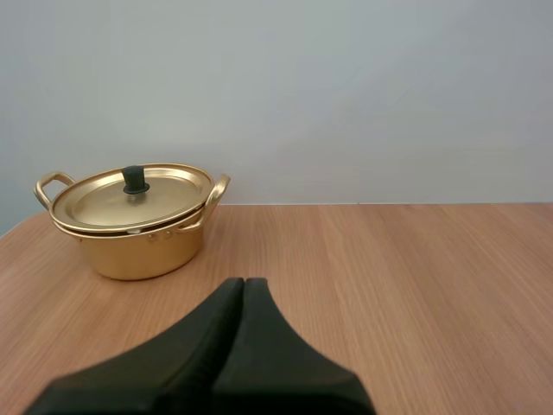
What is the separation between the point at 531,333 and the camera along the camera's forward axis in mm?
286

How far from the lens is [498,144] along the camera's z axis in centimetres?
47.0

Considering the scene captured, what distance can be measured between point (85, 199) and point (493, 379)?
411 millimetres

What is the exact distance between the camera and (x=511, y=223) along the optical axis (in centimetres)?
44.8

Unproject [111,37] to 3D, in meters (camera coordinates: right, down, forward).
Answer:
(-0.198, -0.197, 0.386)

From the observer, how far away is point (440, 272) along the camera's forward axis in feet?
1.18

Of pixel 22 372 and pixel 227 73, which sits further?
pixel 227 73

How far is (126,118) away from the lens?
434 mm

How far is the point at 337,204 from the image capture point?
50.4 cm

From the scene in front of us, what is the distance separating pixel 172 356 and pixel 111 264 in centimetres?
30.5

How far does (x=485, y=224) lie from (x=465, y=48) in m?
0.23

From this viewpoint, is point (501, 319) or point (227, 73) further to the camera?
point (227, 73)

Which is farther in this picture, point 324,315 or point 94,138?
point 94,138

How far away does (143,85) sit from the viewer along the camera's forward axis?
0.41m

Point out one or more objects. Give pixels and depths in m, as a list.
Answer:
- golden pot (143,254): 0.326 m
- black knob (134,181): 0.355 m

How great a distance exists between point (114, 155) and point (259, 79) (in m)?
0.23

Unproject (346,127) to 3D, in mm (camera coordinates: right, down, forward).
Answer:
(84, -106, 448)

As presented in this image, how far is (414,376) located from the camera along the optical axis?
0.25 m
